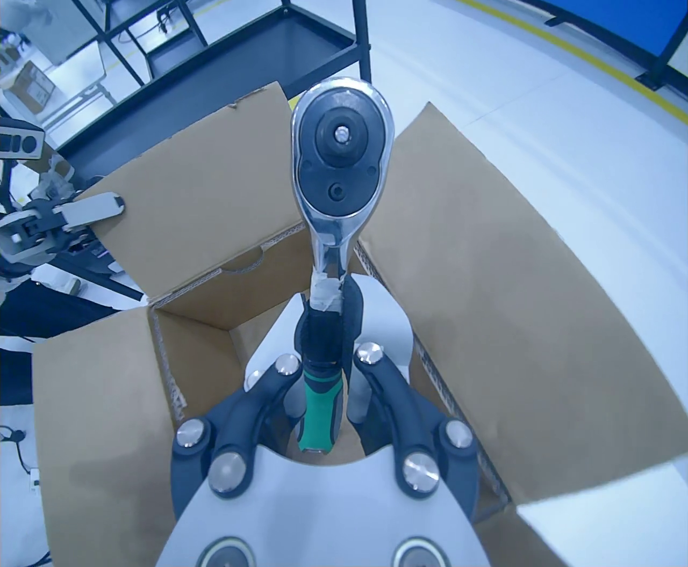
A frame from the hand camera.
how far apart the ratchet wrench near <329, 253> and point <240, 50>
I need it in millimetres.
776 millimetres
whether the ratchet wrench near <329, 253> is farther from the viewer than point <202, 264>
no
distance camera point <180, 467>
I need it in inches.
2.4 inches
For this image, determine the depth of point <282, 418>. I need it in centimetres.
8.1 centimetres
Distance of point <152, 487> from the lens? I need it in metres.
0.208 metres
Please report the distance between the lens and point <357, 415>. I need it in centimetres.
9.0 centimetres
